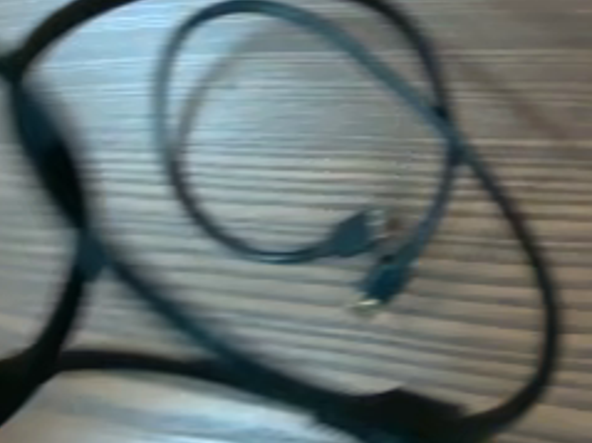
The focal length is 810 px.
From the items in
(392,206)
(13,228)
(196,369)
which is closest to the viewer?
(392,206)

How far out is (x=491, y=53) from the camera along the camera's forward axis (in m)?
0.324

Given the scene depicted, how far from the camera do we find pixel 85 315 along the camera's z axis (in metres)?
0.416

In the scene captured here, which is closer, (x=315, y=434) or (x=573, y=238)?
(x=573, y=238)

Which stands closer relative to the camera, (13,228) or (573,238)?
(573,238)

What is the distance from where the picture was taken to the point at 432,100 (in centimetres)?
33.5

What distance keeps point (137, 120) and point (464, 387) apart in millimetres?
198

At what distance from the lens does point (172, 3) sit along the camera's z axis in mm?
381

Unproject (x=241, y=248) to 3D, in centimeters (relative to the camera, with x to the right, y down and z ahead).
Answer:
(-2.6, 1.3, 37.6)

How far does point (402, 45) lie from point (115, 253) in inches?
6.95

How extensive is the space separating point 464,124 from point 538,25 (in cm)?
4.7

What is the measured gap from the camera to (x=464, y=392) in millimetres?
339

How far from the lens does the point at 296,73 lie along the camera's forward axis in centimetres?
35.8

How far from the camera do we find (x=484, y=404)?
336 millimetres

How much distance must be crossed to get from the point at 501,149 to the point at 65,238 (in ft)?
0.742

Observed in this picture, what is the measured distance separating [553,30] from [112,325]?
0.821ft

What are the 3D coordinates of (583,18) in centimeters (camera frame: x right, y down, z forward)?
(10.8, -7.7, 31.0)

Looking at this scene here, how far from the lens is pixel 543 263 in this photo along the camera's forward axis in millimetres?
322

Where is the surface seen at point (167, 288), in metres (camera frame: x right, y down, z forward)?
(-0.064, 0.033, 0.395)

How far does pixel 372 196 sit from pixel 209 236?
0.274 ft

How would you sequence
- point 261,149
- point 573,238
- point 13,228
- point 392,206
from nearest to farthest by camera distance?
1. point 573,238
2. point 392,206
3. point 261,149
4. point 13,228

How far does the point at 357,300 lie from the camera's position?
35.5 centimetres

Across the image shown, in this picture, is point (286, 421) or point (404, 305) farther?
point (286, 421)
